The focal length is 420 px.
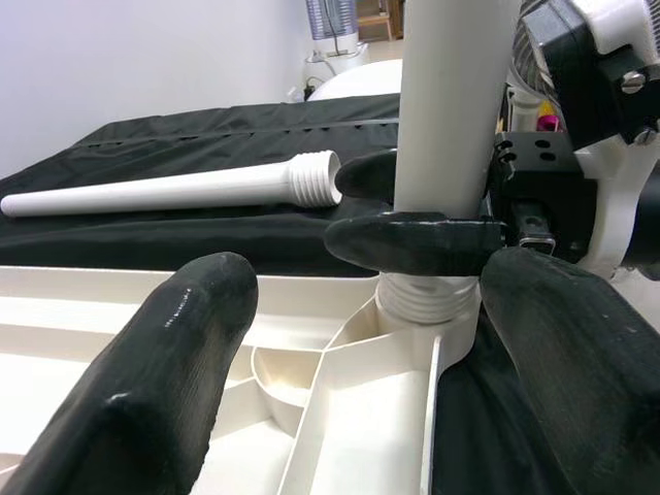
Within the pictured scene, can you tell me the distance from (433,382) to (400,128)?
11.9 centimetres

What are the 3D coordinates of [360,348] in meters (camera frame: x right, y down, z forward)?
(0.014, 0.051, 0.212)

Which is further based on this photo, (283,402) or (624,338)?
(283,402)

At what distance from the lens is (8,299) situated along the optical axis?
37.1 centimetres

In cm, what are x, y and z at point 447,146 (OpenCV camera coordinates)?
(4.2, -3.6, 15.4)

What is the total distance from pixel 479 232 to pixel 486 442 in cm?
12.5

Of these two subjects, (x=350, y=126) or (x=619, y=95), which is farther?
(x=350, y=126)

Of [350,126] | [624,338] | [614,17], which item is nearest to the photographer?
[624,338]

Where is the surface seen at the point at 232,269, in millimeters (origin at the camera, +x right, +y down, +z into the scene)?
(-21, 5, 89)

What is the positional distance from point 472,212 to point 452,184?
0.018m

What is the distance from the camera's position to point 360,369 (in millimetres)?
216

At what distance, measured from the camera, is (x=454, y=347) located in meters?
0.225

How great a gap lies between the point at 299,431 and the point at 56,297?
28.3 cm

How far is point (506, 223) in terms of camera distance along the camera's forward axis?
0.158 meters

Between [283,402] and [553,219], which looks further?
[283,402]

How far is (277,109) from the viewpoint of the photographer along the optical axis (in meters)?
0.668

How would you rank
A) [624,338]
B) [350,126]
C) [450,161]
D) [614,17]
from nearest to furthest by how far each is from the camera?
[624,338], [614,17], [450,161], [350,126]

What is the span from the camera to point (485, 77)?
0.450 ft

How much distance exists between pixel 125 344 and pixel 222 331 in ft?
0.064

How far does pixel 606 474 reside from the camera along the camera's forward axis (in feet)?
0.199

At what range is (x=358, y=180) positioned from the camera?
9.08 inches

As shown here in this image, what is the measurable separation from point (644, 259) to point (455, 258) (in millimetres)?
72

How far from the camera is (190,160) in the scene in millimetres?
560
